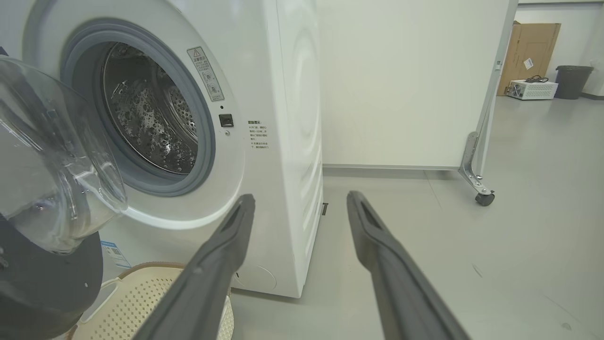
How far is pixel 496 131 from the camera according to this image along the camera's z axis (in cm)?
153.2

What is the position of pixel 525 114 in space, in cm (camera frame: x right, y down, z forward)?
(176.0, -44.3, 179.8)

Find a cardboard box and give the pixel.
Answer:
(528,47)

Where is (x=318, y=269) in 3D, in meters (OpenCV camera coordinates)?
(0.048, 0.289, 0.685)

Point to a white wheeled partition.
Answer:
(477, 142)

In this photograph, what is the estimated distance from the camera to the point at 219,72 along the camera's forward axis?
35.8 centimetres

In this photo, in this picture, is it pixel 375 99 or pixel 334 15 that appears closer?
pixel 334 15

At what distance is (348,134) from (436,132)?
35.5cm

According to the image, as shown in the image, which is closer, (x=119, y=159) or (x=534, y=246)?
(x=119, y=159)

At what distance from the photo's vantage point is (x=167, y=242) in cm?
57.2

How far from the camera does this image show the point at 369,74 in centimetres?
89.8

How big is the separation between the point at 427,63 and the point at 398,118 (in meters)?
0.221

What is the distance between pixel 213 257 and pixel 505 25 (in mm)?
1118

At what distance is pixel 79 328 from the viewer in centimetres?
42.9

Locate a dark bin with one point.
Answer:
(574, 80)

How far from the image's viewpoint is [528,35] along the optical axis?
2.181 meters

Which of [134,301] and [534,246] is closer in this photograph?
[134,301]

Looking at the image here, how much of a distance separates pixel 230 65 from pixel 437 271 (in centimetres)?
72.0

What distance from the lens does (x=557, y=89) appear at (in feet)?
7.538

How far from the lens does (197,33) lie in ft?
1.092
